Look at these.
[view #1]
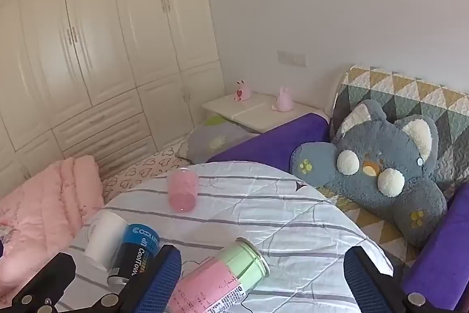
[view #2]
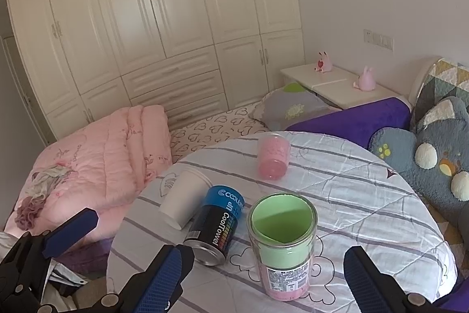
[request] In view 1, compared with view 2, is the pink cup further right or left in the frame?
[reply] left
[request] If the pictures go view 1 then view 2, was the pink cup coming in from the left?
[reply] yes
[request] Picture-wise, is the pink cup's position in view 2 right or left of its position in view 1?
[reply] right
